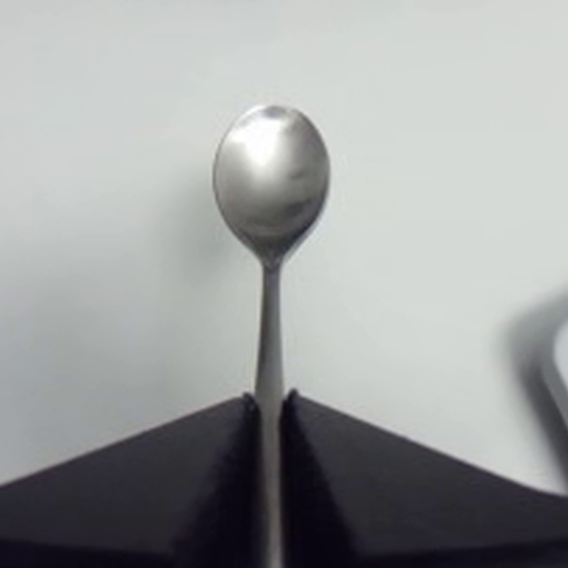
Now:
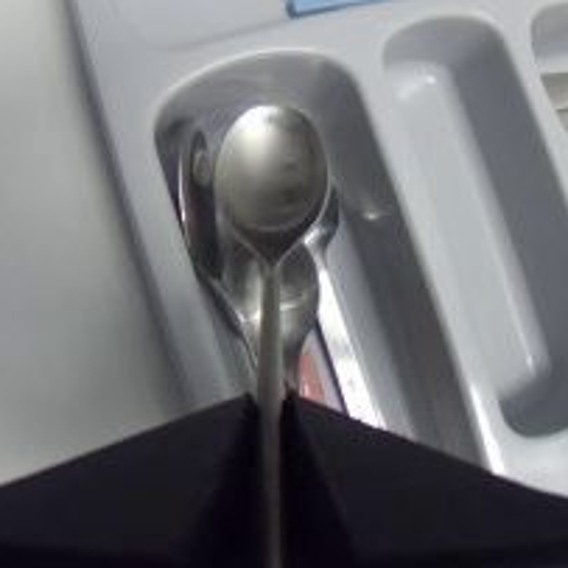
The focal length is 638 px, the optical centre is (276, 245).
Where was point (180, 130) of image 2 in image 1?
out of view
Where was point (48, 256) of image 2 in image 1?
out of view
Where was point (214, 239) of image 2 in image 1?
out of view
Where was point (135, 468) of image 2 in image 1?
on the gripper
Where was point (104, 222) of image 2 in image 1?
out of view
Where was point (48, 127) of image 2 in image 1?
out of view
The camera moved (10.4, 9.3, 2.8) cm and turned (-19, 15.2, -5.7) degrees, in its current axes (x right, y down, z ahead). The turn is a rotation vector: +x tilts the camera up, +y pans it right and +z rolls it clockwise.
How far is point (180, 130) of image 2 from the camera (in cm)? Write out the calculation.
Same point in image 1: out of view, so can't triangulate
Depth by eye ≈ 16.8 cm
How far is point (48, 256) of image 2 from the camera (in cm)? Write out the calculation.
Same point in image 1: out of view, so can't triangulate
Depth by eye ≈ 18.1 cm
